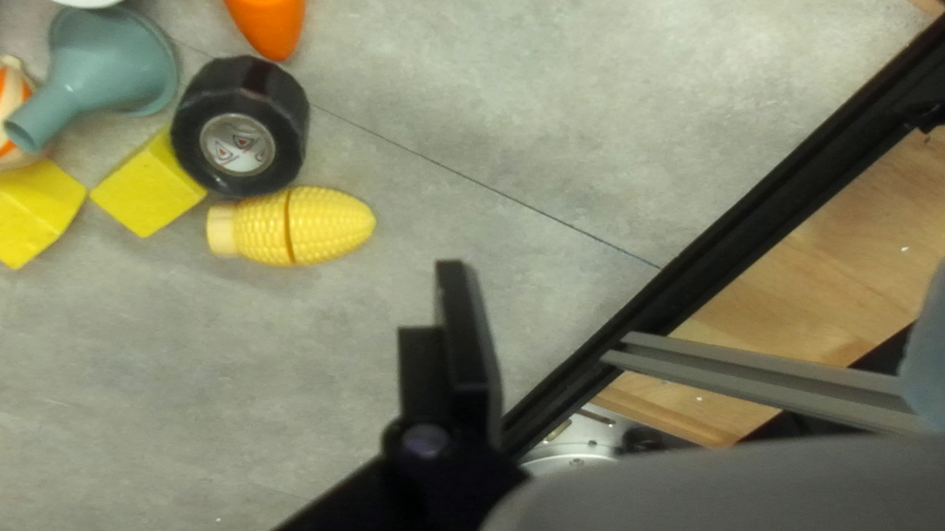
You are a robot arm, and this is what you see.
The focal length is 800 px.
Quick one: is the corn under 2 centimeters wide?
Nope.

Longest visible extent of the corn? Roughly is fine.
8 centimeters.

